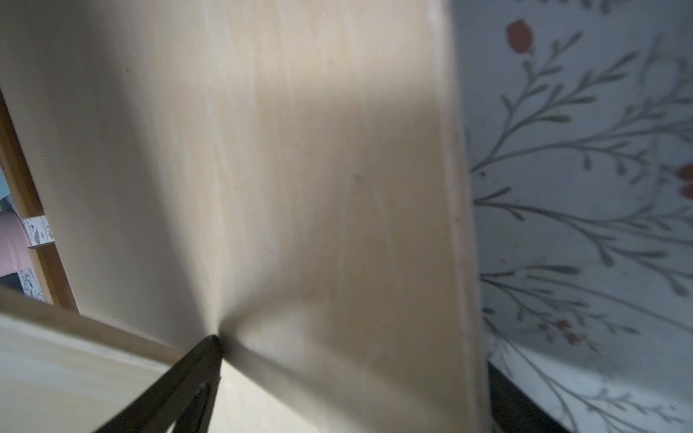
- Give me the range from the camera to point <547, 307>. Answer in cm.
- 9 cm.
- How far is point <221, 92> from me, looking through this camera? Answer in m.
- 0.06 m.
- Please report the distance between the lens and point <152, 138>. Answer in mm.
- 84 mm.
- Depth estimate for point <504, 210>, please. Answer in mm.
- 88 mm.
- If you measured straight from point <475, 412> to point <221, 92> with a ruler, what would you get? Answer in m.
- 0.10 m.
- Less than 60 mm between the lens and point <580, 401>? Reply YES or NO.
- NO.
